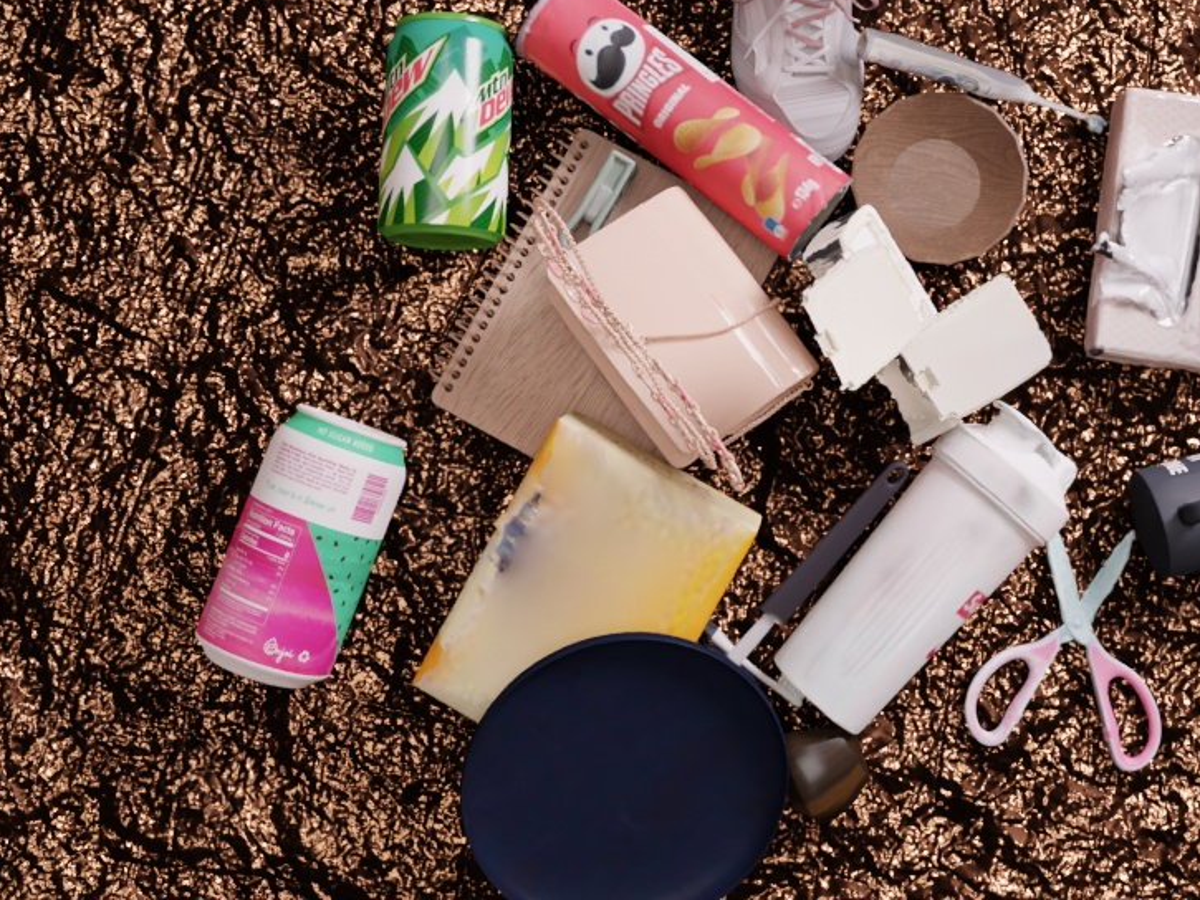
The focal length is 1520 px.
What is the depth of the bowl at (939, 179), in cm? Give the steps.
Edges: (852, 177), (1027, 177)
Real span across the line of sight ≈ 11.8 cm
Span in the image = 1027 - 852 = 175 px
Depth = focal length × real span / span in the image = 1520 × 11.8 / 175 = 102.5 cm
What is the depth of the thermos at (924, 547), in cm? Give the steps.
Edges: (1045, 438), (795, 690)
Real span across the line of sight ≈ 22.6 cm
Span in the image = √((1045 - 795)² + (690 - 438)²) = 355 px
Depth = focal length × real span / span in the image = 1520 × 22.6 / 355 = 96.8 cm
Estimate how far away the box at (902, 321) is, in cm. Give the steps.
Edges: (852, 212), (976, 410)
Real span across the line of sight ≈ 13.9 cm
Span in the image = √((976 - 852)² + (410 - 212)²) = 234 px
Depth = focal length × real span / span in the image = 1520 × 13.9 / 234 = 90.3 cm
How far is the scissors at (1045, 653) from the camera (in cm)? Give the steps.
Edges: (1131, 530), (1131, 772)
Real span across the line of sight ≈ 15.8 cm
Span in the image = 772 - 530 = 242 px
Depth = focal length × real span / span in the image = 1520 × 15.8 / 242 = 99.2 cm
